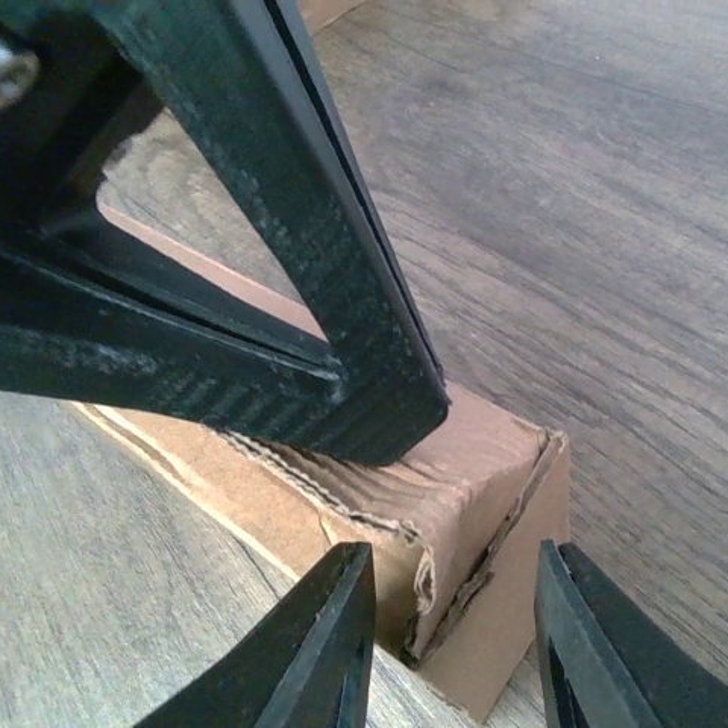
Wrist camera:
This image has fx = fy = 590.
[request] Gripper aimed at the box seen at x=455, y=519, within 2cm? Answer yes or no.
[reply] Yes
